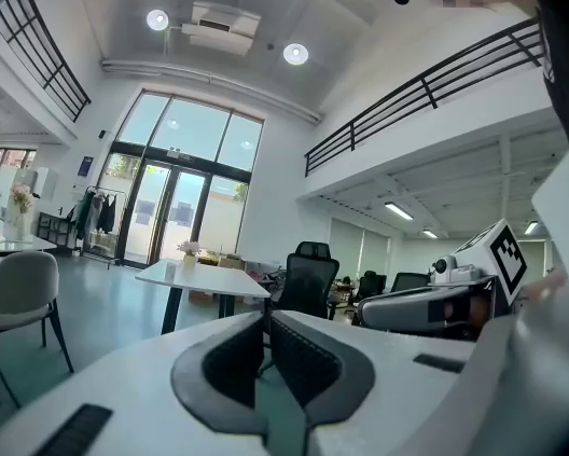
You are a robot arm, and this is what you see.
Which is closer to the camera if you compare the point at column 293, row 97 and the point at column 382, row 150?

The point at column 382, row 150.

camera to the point at column 238, row 256 longer than camera to the point at column 311, row 136? (yes/no)

No.

What is the Euclidean distance between the point at column 238, row 256 and the point at column 382, row 150? In meters, please.

3.10 m.

Tell me the distance from the viewpoint to the point at column 318, row 121. In meters, please.

4.27 m.

Please compute the straight-line distance between the point at column 318, row 121 and the point at column 293, row 97. In meters, please.

0.97 m.

Estimate depth: the point at column 331, row 230. In meters, please.

4.67 m.

Distance of the point at column 146, row 100 from the lens? In meters, please.

2.77 m.

Kindly provide the distance between the point at column 331, row 230 and the point at column 311, row 136. In meters, please.

2.81 m.

